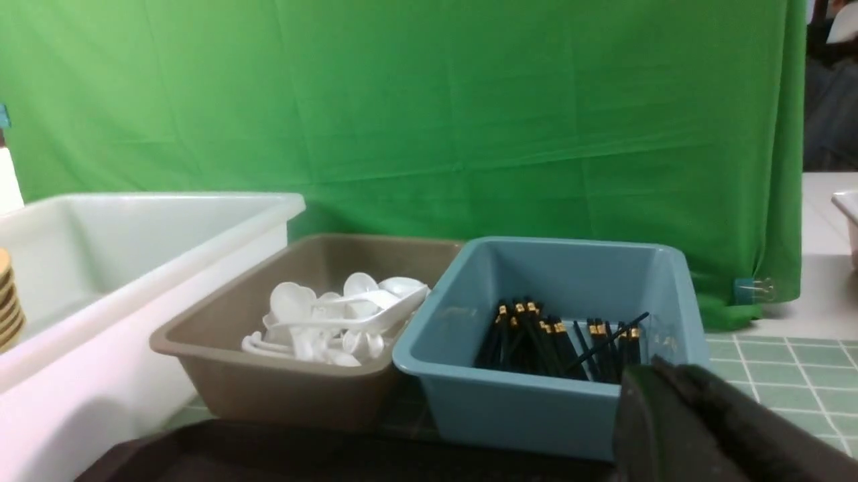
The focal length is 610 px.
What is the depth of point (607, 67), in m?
0.637
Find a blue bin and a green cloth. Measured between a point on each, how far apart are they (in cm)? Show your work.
Blue bin: pixel (510, 401), depth: about 44.3 cm
Green cloth: pixel (429, 120), depth: about 71.5 cm
Difference in the image plane: about 27.1 cm
Depth difference = 71.5 - 44.3 = 27.2 cm
Straight-line distance = sqrt(difference in the image plane^2 + depth difference^2) = sqrt(27.1^2 + 27.2^2) = 38.4 cm
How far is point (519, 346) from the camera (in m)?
0.629
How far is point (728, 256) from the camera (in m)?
0.652
